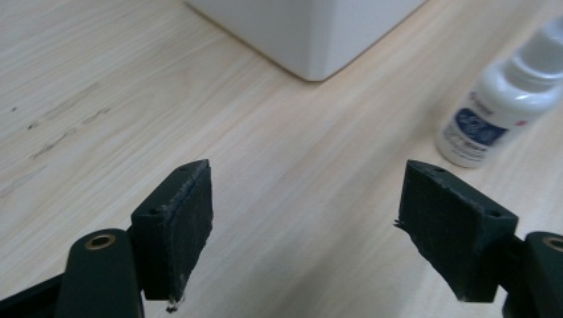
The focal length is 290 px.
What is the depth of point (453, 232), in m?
0.076
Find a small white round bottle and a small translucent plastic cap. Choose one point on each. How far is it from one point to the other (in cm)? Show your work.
Small white round bottle: at (517, 92), depth ≈ 11.5 cm
Small translucent plastic cap: at (538, 57), depth ≈ 10.6 cm
Offset in the image plane ≈ 1.1 cm
Depth offset = 11.5 - 10.6 = 0.9 cm
Straight-line distance = √(offset in the image plane² + depth offset²) = √(1.1² + 0.9²) = 1.4 cm
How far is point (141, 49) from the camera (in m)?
0.215
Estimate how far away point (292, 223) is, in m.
0.146
